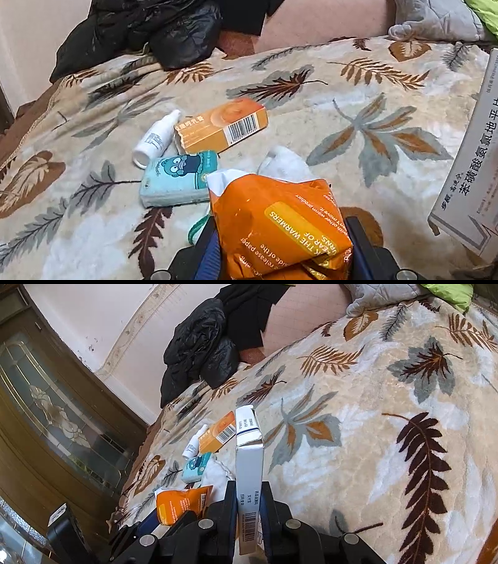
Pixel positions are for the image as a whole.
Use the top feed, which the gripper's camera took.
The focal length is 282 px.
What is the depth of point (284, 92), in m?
0.404
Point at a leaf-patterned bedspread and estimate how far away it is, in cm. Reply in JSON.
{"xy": [376, 130], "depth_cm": 30.0}
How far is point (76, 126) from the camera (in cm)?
38.2
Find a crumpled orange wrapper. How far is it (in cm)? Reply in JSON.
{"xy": [285, 235], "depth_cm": 9.6}
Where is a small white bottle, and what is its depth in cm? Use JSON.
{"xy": [155, 138], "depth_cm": 28.4}
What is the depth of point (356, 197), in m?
0.223
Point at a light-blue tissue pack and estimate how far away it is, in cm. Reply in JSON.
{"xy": [178, 177], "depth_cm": 23.6}
